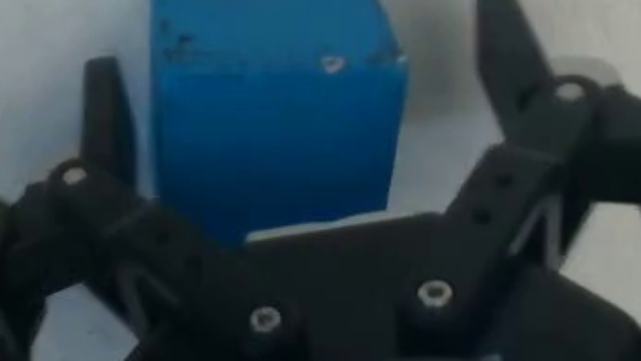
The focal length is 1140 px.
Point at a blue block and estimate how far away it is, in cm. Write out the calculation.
Location: (279, 62)
Edges: (152, 106), (402, 100)
Size in the image = √((402 - 152)² + (106 - 100)²) = 250 px
Physical size ≈ 5.0 cm
Distance from the camera = focal length × physical size / size in the image = 1140 × 5.0 / 250 = 22.8 cm
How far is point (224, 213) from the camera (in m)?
0.244
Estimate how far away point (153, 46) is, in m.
0.235
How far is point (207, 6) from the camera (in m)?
0.246
